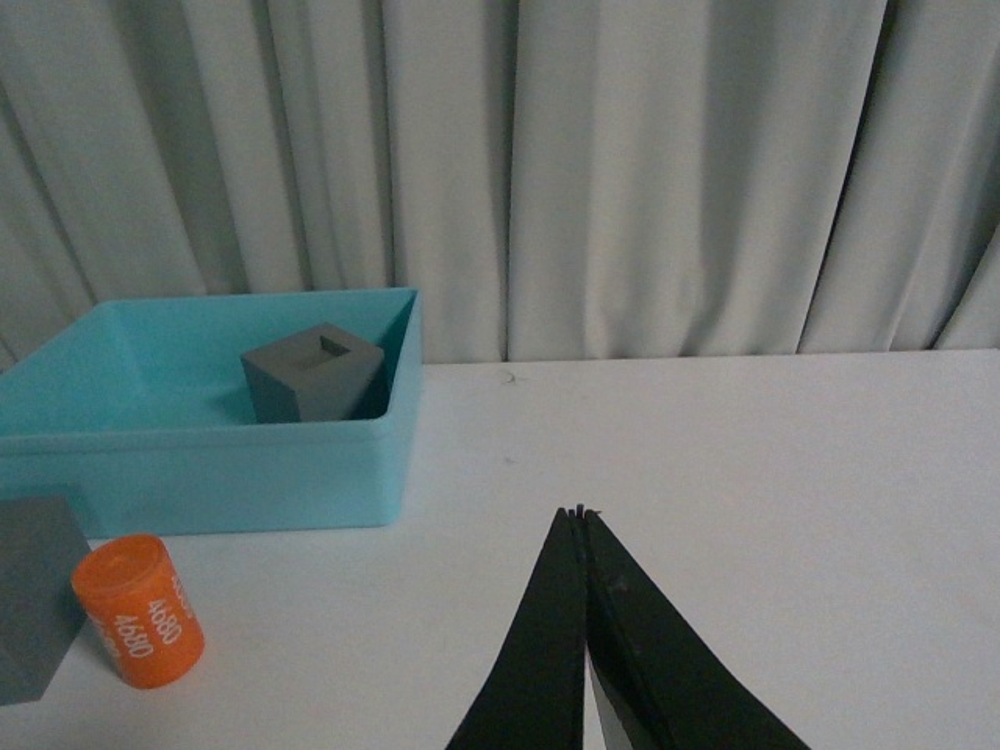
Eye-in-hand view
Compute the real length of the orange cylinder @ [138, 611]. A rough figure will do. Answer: 0.09 m
